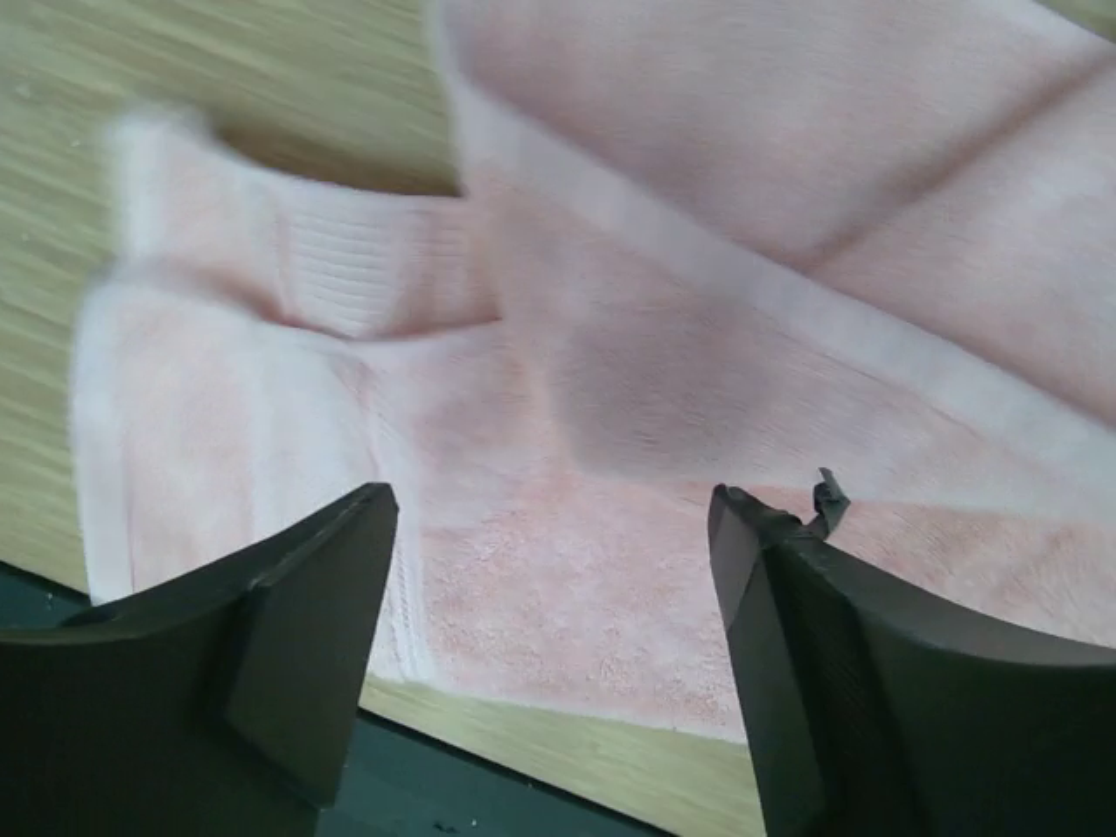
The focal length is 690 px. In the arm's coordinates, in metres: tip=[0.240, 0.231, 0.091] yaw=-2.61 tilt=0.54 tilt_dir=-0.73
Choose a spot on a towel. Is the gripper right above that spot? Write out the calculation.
Towel: pixel (757, 243)
Spot straight below the gripper: (595, 391)
Offset right in the picture ≈ 0.045 m
Offset up in the picture ≈ 0.048 m
Picture right, in the arm's axes = (cos(yaw), sin(yaw)) = (cos(-2.61), sin(-2.61)) = (-0.862, -0.507)
Picture up, in the arm's axes = (-sin(yaw), cos(yaw)) = (0.507, -0.862)
Move = offset right * picture right + offset up * picture up = 0.045 * (-0.862, -0.507) + 0.048 * (0.507, -0.862) = (-0.014, -0.064) m
Goal = tip + move = (0.240, 0.231) + (-0.014, -0.064) = (0.226, 0.167) m
Distance to move = sqrt((-0.014)^2 + (-0.064)^2) = 0.066 m
Lined up (within 0.02 m)? 0.066 >= 0.02, so no
